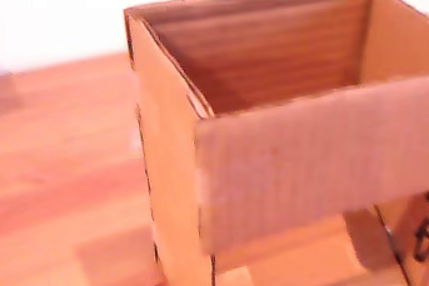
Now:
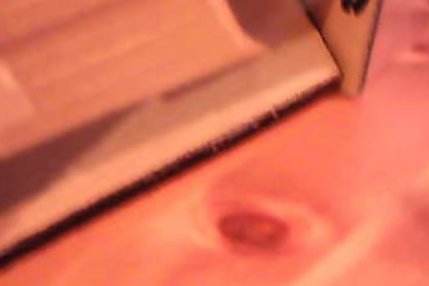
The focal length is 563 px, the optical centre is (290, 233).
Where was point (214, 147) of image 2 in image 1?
out of view
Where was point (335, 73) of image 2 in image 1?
out of view
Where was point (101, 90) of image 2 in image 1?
[286, 285]
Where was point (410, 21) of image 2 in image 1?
out of view
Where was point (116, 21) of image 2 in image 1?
[299, 253]
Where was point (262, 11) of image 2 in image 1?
[371, 252]
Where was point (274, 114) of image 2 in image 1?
out of view
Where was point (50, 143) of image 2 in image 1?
out of view
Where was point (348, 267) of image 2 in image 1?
out of view
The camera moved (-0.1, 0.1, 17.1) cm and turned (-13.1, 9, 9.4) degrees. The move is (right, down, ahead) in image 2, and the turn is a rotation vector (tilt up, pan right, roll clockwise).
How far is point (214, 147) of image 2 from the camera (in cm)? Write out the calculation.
Match in image 1: out of view, so can't triangulate
Depth ≈ 19.2 cm
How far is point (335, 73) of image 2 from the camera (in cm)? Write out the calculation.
Match in image 1: out of view, so can't triangulate
Depth ≈ 20.8 cm
